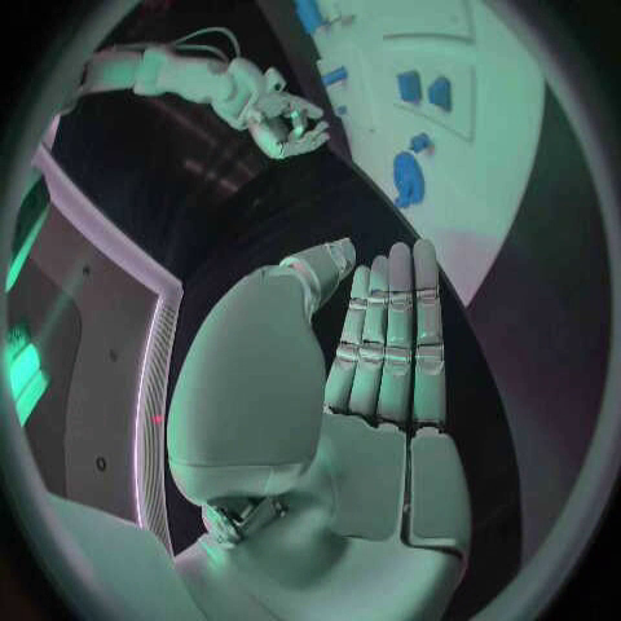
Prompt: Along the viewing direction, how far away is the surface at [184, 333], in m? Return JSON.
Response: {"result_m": 1.242}

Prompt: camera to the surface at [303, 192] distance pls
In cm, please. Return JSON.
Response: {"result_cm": 108.8}

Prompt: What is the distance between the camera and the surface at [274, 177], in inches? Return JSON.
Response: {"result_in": 50.0}

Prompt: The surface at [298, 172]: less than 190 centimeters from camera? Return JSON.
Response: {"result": true}

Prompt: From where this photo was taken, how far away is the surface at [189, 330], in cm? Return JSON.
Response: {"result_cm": 121.1}

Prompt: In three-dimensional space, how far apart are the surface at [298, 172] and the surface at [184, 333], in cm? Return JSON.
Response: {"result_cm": 140.0}

